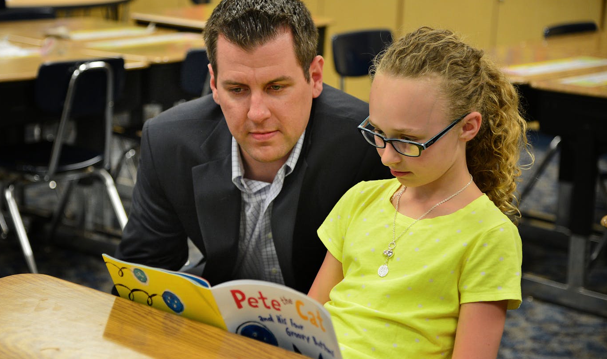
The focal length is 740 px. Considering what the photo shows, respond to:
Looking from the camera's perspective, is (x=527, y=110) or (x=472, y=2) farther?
(x=472, y=2)

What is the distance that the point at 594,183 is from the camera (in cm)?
279

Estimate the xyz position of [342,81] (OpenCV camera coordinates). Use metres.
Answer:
(0.20, -0.50, 3.79)

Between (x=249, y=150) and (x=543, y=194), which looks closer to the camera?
(x=249, y=150)

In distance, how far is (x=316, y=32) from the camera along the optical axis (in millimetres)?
1540

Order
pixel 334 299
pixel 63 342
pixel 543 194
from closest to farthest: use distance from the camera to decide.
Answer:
pixel 63 342
pixel 334 299
pixel 543 194

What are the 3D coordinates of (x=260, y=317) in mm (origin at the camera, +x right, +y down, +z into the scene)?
(-60, 194, 1042)

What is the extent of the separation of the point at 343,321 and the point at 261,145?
397mm

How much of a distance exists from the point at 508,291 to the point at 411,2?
5451 millimetres

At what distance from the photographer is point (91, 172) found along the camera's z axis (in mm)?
3024

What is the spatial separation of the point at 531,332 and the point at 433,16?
401cm

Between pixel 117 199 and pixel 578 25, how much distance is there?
3.12 m

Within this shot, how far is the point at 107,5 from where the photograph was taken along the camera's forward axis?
19.5ft

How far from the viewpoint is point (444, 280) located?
114 cm

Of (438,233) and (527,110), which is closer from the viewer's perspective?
(438,233)

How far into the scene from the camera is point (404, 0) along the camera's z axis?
6.26m

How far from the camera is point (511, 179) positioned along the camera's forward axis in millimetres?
1275

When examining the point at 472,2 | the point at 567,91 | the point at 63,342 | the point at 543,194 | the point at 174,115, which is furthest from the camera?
the point at 472,2

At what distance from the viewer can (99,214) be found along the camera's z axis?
3.63 metres

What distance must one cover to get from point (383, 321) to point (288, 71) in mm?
519

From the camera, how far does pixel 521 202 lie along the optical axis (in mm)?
3877

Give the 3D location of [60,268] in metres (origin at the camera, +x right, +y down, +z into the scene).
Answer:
(-1.04, 0.38, 3.16)

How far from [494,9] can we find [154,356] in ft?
18.0
